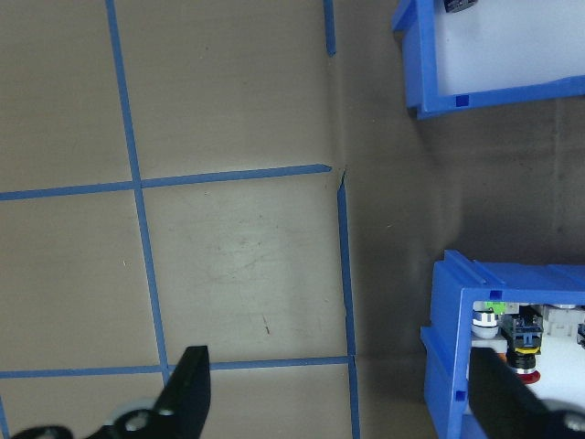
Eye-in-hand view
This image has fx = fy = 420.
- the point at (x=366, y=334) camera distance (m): 0.52
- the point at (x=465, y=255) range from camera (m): 0.50
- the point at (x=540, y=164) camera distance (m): 0.47
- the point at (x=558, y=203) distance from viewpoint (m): 0.48
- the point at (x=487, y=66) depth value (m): 0.45
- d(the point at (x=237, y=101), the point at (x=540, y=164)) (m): 0.35
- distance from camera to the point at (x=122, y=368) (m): 0.56
